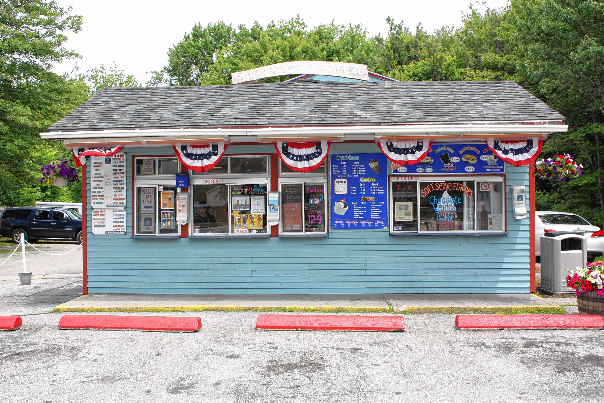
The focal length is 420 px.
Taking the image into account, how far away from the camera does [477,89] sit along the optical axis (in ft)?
33.3

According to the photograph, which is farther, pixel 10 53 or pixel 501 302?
pixel 10 53

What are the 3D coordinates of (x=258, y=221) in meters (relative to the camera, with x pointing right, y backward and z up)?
(-0.91, -8.70, -0.41)

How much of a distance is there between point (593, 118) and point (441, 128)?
15623mm

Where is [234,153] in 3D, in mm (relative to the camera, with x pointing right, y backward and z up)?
(-1376, -8602, 988)

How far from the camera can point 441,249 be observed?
8453 mm

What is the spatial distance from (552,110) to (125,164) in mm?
8800

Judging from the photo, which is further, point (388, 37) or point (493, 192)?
point (388, 37)

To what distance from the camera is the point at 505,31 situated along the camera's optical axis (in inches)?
1014

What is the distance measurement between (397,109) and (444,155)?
54.3 inches

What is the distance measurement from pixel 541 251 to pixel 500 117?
311 cm

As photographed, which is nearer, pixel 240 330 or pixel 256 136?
pixel 240 330

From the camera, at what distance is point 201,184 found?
8758mm

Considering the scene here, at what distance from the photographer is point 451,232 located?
8477 mm

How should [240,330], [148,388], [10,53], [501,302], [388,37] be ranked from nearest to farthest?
[148,388] < [240,330] < [501,302] < [10,53] < [388,37]

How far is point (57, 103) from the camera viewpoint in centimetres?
2153

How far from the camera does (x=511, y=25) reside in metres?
23.8

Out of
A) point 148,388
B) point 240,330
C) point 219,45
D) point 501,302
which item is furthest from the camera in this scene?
point 219,45

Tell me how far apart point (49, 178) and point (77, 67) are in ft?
129

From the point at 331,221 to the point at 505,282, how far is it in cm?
371

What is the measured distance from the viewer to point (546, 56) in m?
17.3

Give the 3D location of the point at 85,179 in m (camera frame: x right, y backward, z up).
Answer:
(-4.56, -8.84, 0.46)

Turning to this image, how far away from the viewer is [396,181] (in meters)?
8.55
